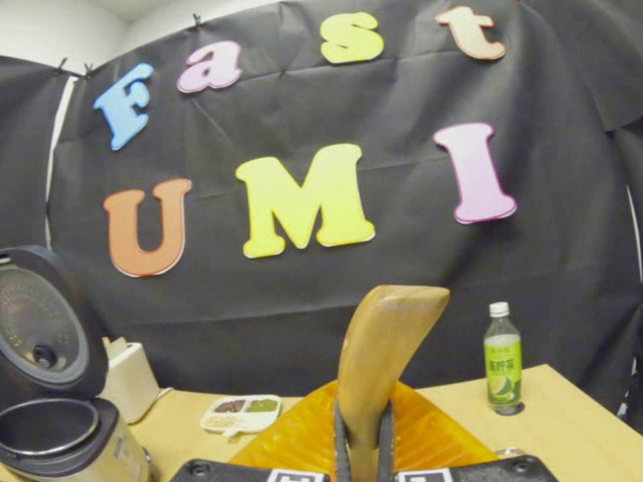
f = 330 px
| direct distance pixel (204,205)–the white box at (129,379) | 21.8 in |
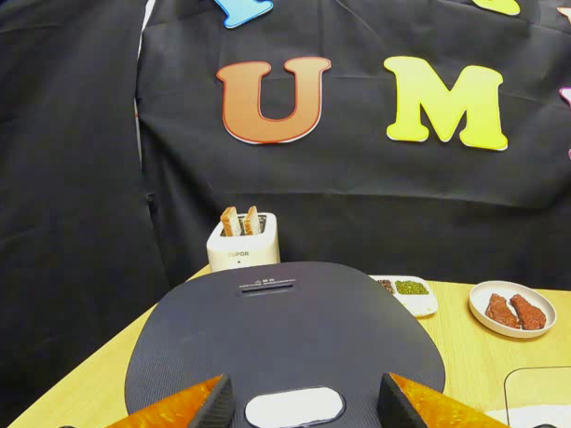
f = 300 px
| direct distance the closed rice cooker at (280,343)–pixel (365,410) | 2.9 in |
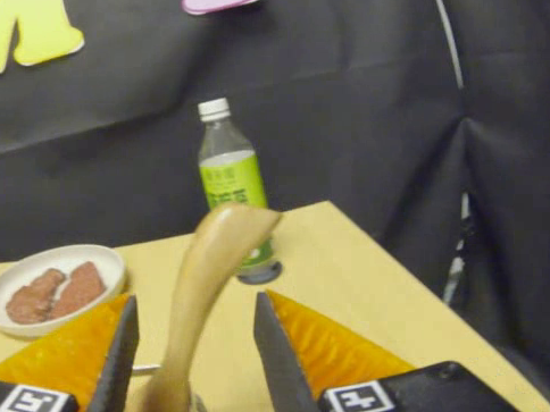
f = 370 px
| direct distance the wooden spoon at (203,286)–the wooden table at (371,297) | 9.6 in |
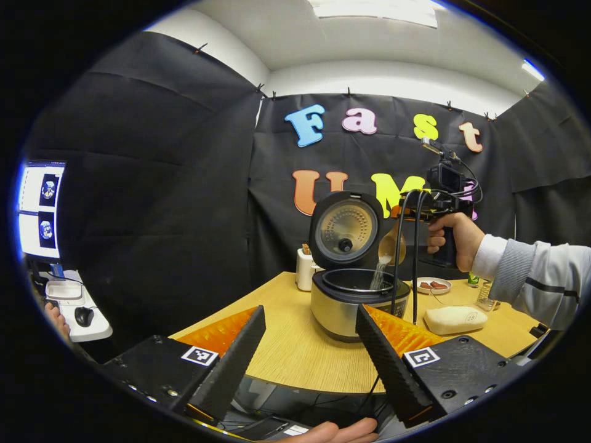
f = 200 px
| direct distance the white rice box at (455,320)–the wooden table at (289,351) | 15.3 in |
